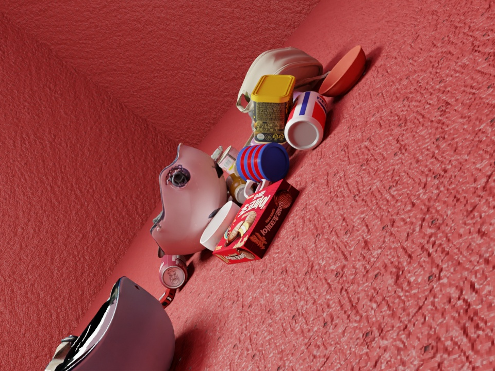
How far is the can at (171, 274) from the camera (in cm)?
110.5
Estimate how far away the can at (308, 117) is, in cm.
90.3
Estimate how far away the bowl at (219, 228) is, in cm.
93.7
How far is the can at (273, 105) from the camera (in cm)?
95.7
